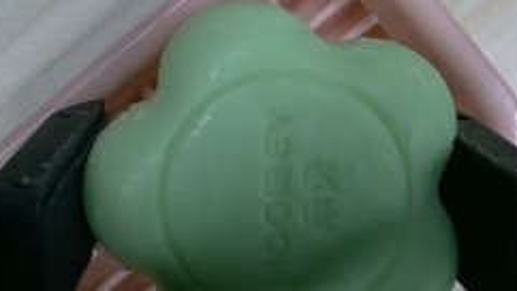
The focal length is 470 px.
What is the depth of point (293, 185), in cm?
7.0
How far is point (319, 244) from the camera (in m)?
0.072
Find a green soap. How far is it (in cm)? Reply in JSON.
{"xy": [261, 200], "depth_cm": 7.1}
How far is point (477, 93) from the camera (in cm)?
11.0
